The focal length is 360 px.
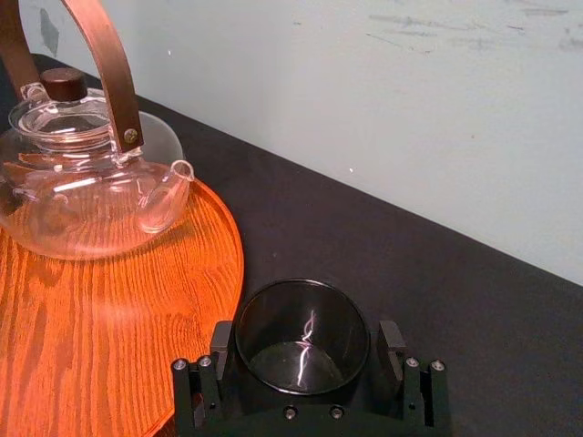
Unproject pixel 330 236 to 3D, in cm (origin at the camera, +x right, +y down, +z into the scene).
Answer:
(3.3, 1.1, 32.0)

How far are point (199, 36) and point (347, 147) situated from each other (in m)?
0.23

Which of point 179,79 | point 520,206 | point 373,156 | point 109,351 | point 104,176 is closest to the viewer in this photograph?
point 109,351

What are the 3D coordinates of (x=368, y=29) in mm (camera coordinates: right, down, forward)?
(65, -169, 309)

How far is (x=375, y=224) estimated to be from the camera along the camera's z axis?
338 mm

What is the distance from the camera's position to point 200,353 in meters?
0.22

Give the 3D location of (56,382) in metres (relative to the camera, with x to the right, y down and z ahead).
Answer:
(-0.133, 0.089, 0.198)

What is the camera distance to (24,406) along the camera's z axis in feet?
0.62

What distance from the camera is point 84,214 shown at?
242 mm

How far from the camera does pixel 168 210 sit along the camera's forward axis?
0.26 m

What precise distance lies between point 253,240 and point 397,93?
0.601ft

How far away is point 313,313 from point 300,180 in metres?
0.21

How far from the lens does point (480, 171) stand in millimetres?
307

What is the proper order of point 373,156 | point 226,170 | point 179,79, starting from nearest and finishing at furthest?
point 373,156 → point 226,170 → point 179,79

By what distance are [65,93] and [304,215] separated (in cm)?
21.0

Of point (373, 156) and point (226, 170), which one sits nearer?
point (373, 156)

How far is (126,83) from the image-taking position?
0.22 m

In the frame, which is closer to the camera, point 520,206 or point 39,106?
point 39,106

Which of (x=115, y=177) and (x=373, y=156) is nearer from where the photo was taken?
(x=115, y=177)

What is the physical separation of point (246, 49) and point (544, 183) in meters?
0.32

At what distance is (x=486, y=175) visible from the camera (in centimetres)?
30.6

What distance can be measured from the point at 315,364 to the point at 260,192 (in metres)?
0.20

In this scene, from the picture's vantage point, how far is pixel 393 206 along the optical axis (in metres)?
0.36
